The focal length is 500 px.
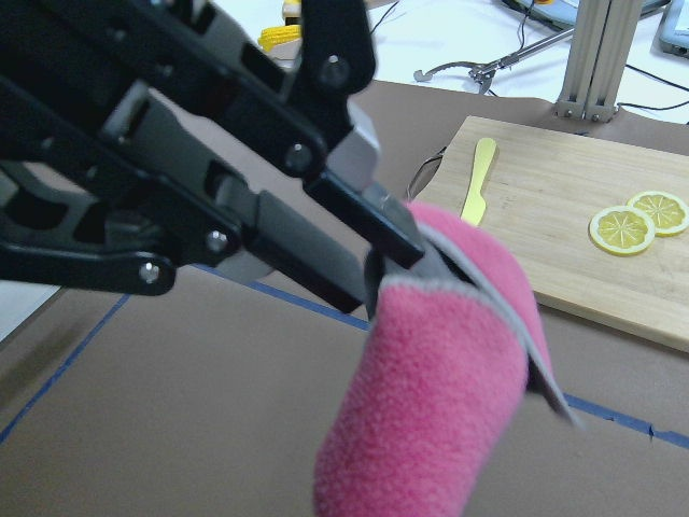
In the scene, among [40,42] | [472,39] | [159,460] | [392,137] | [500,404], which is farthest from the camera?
[472,39]

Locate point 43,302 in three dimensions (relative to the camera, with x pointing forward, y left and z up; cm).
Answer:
(58.4, 35.5, -5.3)

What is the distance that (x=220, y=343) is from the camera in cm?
50.9

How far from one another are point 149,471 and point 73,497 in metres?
0.068

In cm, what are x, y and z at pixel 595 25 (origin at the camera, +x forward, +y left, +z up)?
(54.5, -27.4, 25.4)

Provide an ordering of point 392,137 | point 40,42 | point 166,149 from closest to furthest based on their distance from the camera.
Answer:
point 40,42 < point 166,149 < point 392,137

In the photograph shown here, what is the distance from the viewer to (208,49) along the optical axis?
10.1 centimetres

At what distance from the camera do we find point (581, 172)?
21.92 inches

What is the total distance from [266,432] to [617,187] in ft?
1.441

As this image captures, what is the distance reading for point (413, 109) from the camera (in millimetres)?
708

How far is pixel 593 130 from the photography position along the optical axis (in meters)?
0.614

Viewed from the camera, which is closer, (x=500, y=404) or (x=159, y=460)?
(x=500, y=404)

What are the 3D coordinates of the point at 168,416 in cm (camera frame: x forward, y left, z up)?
(46.6, 16.6, -14.9)

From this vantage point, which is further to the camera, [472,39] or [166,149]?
[472,39]

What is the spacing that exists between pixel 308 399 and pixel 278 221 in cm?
34.1

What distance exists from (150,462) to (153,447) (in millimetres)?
13

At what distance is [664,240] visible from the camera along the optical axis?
48.4cm

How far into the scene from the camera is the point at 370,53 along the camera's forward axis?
0.353ft

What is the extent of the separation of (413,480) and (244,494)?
327 millimetres

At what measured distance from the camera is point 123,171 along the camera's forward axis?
0.110 meters

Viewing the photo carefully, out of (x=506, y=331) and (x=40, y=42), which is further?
(x=506, y=331)

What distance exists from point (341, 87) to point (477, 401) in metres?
0.094

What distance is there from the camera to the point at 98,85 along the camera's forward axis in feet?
0.333
